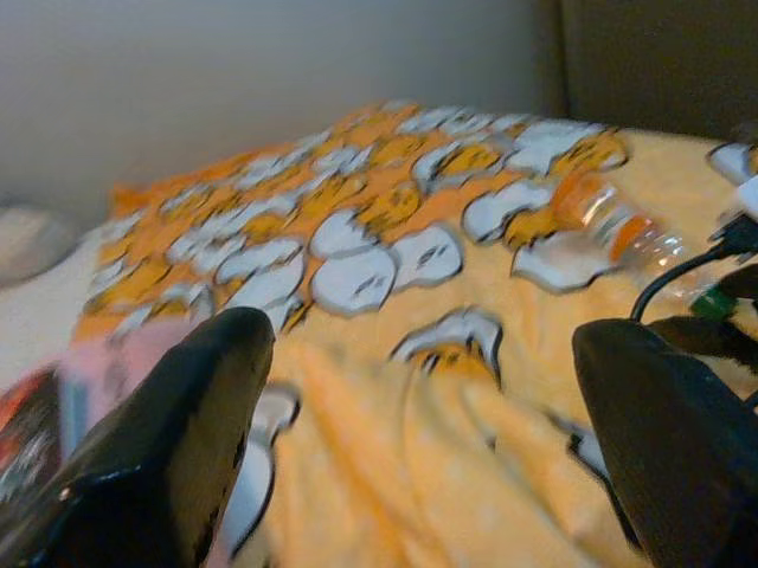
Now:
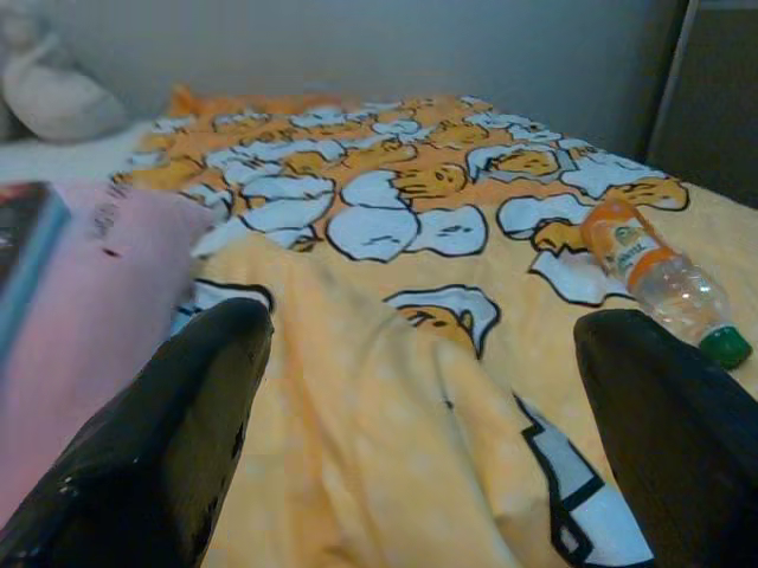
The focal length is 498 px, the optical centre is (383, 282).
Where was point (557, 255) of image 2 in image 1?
[531, 248]
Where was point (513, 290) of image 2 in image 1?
[505, 298]
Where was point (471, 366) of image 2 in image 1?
[498, 398]
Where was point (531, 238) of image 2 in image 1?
[501, 238]
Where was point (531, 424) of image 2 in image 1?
[570, 437]
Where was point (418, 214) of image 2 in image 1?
[389, 248]
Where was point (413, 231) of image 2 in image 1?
[392, 267]
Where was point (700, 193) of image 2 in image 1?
[634, 139]
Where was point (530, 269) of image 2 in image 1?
[512, 271]
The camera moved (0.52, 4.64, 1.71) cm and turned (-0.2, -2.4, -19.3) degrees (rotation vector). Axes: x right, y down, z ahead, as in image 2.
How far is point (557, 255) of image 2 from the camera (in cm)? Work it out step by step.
Same point in image 1: (531, 248)
Lens distortion: small
Without the rotation = (531, 248) rotated by (0.2, 2.4, 19.3) degrees = (557, 301)
Shift in y = 301 − 255 = 46 px
Pixels from centre = 301 − 282 = 19 px
Depth = (focal length × move down − pixels from centre × move ahead) / shift = (498 × 4.64 − 19 × 1.71) / 46 = (2310.72 − 32.49) / 46 = 2278.23 / 46 = 49.5 cm
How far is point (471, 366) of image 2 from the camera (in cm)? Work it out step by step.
Same point in image 1: (498, 398)
Lens distortion: small
Without the rotation = (498, 398) rotated by (0.2, 2.4, 19.3) degrees = (475, 432)
Shift in y = 432 − 366 = 66 px
Pixels from centre = 432 − 282 = 150 px
Depth = (focal length × move down − pixels from centre × move ahead) / shift = (498 × 4.64 − 150 × 1.71) / 66 = (2310.72 − 256.5) / 66 = 2054.22 / 66 = 31.1 cm
